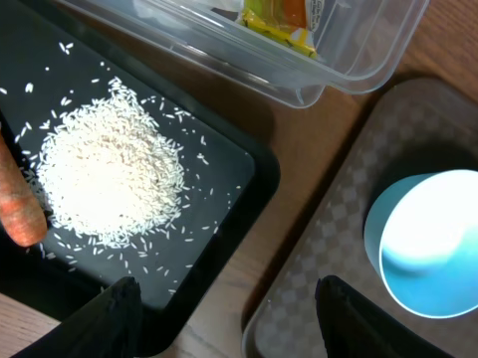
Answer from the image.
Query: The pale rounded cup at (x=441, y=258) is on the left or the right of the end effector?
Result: right
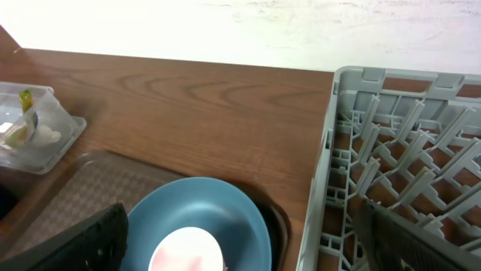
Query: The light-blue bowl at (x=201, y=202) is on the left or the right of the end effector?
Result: left
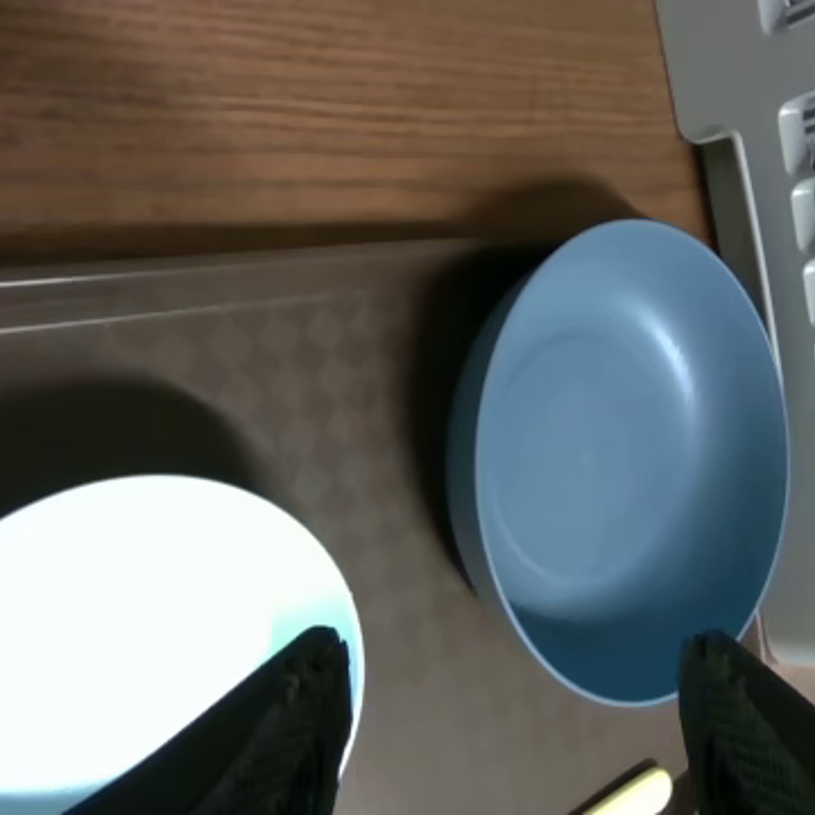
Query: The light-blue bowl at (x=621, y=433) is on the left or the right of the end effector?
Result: right
